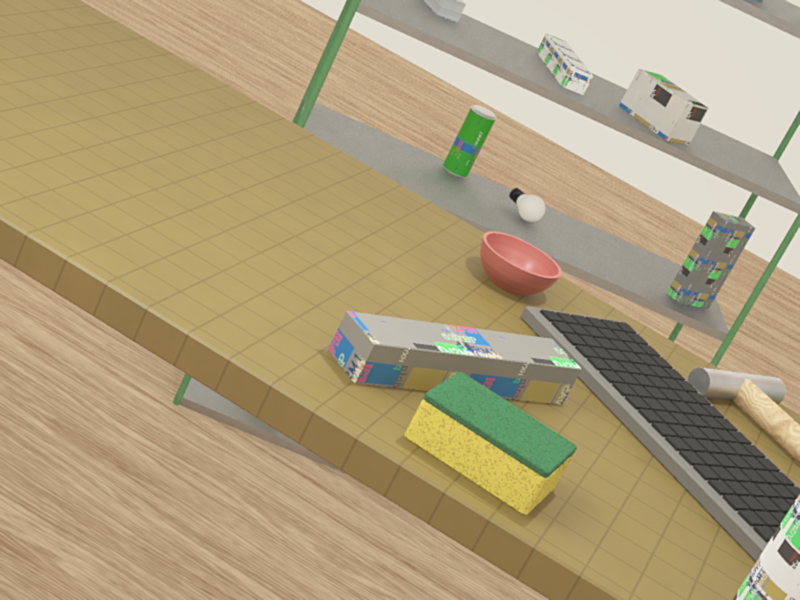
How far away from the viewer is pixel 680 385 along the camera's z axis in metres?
1.41

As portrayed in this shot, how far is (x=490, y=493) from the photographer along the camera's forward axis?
110.6 centimetres

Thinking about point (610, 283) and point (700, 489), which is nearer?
point (700, 489)

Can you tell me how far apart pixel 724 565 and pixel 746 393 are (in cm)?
32.0

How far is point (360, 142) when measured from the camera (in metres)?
2.96

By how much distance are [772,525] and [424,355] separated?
30.3cm

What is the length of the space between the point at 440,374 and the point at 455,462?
4.36 inches

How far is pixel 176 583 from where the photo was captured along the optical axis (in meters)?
2.50

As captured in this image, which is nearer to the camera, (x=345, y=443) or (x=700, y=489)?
(x=345, y=443)

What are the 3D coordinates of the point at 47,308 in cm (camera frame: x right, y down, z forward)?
(-68.6, 1.7, 310.6)

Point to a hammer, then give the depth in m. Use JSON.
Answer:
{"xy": [752, 401], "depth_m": 1.452}

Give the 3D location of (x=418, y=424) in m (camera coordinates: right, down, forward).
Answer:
(0.013, 0.087, 1.117)

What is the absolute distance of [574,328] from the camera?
1418mm

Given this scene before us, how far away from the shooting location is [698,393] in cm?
141.1

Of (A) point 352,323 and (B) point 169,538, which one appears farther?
(B) point 169,538

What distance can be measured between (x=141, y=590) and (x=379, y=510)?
643mm

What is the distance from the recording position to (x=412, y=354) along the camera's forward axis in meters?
1.18

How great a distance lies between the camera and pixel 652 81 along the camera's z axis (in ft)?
9.24

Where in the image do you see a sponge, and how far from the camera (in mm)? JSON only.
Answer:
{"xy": [490, 442], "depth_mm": 1097}
